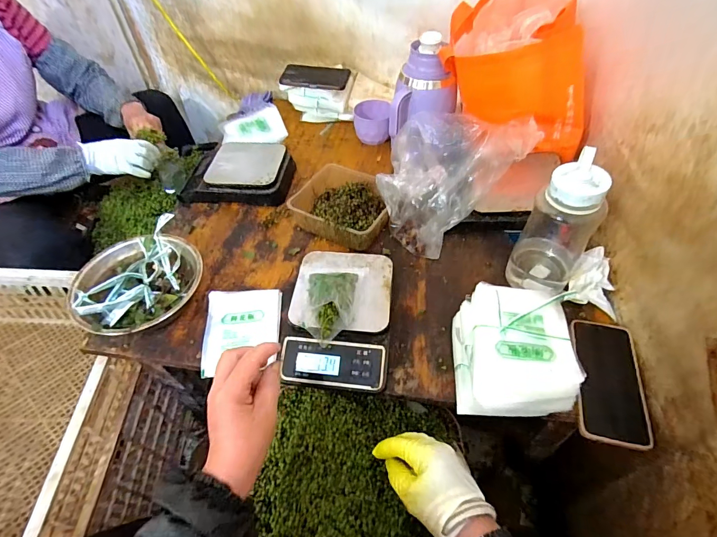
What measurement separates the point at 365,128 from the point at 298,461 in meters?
0.685

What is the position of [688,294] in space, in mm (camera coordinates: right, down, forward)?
(383, 31, 440)

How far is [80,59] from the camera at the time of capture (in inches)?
35.52

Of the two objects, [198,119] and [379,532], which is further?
[198,119]

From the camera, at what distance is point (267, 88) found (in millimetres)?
1040

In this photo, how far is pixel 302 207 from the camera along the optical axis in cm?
72.6

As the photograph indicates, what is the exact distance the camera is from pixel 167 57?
1.007 meters

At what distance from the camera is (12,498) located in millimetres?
607

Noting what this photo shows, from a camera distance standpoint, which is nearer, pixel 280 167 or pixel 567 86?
pixel 567 86

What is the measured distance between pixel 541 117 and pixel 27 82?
3.558ft

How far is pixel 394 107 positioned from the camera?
74.3cm

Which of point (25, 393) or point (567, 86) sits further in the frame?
point (25, 393)

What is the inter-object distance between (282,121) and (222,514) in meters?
0.862

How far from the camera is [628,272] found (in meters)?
0.558

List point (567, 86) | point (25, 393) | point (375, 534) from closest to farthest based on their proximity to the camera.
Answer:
point (375, 534) → point (567, 86) → point (25, 393)

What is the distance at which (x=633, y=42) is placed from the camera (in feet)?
1.949

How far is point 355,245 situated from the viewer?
0.661 metres

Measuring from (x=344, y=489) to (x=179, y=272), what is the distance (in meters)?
0.430

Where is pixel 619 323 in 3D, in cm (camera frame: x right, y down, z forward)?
(38.4, 8.2, 55.7)

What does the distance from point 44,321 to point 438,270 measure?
816mm

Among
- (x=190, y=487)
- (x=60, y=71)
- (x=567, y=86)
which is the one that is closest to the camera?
(x=190, y=487)

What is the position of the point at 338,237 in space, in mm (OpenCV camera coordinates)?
(-35, -53, 664)

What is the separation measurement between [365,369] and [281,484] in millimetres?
185
